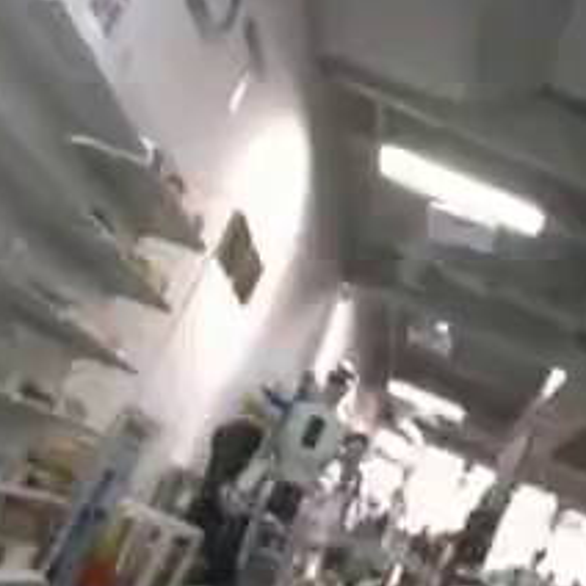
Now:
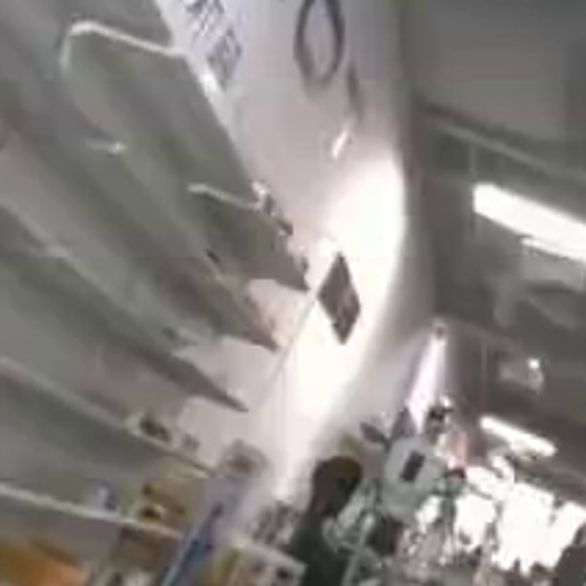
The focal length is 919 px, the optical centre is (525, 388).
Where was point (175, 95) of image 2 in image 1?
[51, 39]
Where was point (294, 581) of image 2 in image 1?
[192, 548]
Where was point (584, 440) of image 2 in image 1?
[492, 405]
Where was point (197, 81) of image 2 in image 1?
[77, 26]
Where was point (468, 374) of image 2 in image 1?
[375, 338]
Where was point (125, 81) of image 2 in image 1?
out of view
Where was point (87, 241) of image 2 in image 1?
out of view
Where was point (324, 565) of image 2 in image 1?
[221, 530]
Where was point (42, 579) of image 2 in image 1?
out of view
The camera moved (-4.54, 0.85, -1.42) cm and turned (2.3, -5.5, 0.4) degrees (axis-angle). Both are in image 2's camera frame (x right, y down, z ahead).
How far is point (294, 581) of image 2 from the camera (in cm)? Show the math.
Same point in image 1: (192, 548)
Lens distortion: small
Corrected for the turn = (192, 548) rotated by (-2.3, 5.5, -0.4) degrees = (288, 583)
Shift in x = 288 - 294 = -6 px, too small to triangulate
Depth by eye ≈ 623.3 cm
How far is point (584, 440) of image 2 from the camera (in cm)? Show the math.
Same point in image 1: (492, 405)
Lens distortion: small
Corrected for the turn = (492, 405) rotated by (-2.3, 5.5, -0.4) degrees = (581, 442)
Shift in x = 581 - 584 = -3 px, too small to triangulate
Depth by eye ≈ 904.2 cm
